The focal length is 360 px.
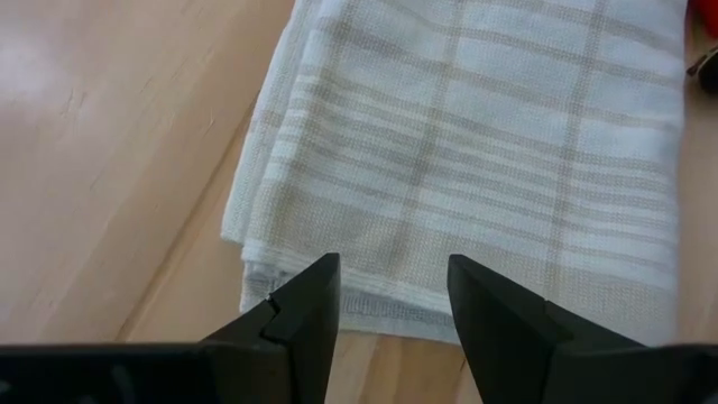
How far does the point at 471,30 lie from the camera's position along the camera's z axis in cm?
16.3

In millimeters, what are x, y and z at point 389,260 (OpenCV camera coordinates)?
(11, 22, 146)

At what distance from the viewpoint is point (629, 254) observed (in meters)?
0.14

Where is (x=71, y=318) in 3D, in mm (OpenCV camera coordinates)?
(-130, 50, 160)

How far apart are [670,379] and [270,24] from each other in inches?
8.09

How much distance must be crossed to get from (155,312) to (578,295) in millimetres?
178

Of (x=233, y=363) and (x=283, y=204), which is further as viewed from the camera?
(x=283, y=204)

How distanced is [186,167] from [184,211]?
2.1 centimetres

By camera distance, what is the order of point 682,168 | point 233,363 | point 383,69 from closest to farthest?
point 233,363
point 383,69
point 682,168

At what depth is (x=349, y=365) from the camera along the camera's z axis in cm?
15.8

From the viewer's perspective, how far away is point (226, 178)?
17.3 centimetres

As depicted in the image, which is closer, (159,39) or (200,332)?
(200,332)

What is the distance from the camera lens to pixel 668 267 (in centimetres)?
14.0

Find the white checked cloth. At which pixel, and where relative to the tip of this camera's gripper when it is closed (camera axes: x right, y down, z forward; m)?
(482, 146), offset (0.042, -0.045, 0.047)

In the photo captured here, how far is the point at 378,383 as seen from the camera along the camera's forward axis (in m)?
0.16

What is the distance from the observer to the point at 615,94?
159mm

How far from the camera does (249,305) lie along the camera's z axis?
0.522 ft

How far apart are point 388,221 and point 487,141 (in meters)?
0.06
